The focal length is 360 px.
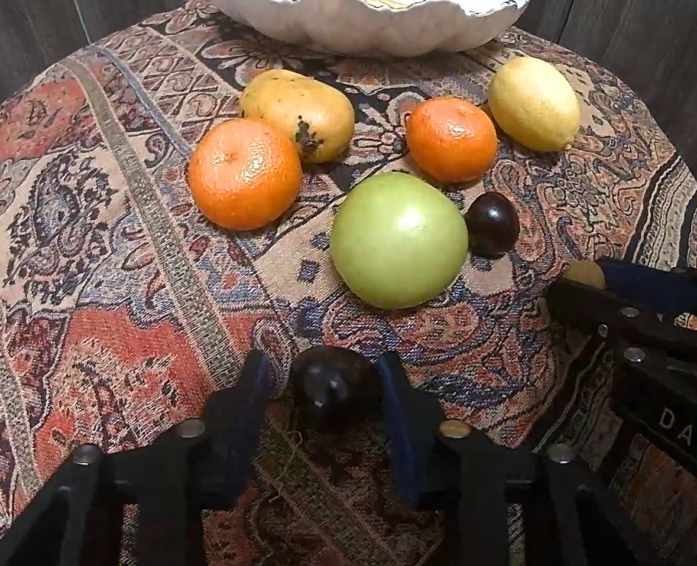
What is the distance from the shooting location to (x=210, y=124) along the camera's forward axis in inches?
7.37

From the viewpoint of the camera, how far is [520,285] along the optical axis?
0.149 m

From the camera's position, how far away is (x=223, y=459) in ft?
0.233

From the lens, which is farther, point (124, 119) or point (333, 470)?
point (124, 119)

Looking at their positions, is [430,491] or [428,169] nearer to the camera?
[430,491]

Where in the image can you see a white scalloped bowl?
(362, 25)

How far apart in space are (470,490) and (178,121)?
228 mm

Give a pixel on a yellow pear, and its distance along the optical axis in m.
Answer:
(298,113), 0.148 m

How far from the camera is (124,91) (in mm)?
203

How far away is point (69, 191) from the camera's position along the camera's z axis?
15.5cm

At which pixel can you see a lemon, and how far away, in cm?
[535, 103], 16.3 cm

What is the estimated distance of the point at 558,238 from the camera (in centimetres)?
16.4

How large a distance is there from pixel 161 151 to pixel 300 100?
0.285 ft

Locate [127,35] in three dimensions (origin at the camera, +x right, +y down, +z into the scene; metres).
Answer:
(-0.221, -0.253, 0.256)

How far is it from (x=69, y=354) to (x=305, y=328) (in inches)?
3.96

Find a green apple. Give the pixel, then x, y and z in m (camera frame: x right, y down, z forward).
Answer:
(399, 240), at (0.016, -0.013, 0.111)

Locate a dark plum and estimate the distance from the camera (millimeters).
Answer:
(334, 389), 106 millimeters

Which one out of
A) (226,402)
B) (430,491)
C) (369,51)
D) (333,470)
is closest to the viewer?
(430,491)

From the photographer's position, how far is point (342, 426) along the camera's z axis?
0.109 metres

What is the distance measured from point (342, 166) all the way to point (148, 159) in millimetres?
108

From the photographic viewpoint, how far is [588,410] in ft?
0.399

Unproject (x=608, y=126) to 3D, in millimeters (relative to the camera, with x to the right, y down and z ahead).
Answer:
(215, -123, 221)
